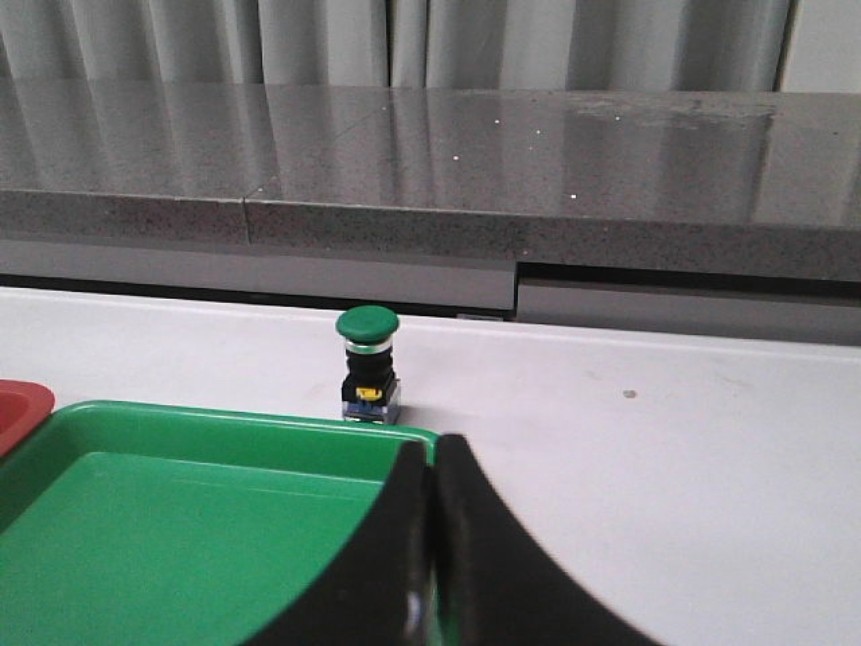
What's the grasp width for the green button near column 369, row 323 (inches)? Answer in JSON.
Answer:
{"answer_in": 1.5}
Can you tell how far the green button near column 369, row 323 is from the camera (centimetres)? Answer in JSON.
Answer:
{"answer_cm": 39.6}
